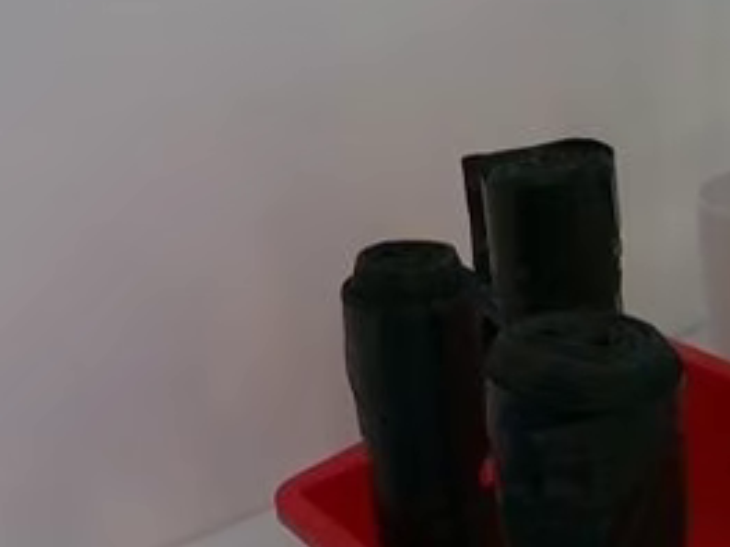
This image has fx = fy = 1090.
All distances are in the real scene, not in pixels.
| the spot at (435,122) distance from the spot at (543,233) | 13.6 cm |
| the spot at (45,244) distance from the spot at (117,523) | 13.3 cm |
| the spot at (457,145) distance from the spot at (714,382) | 15.1 cm |
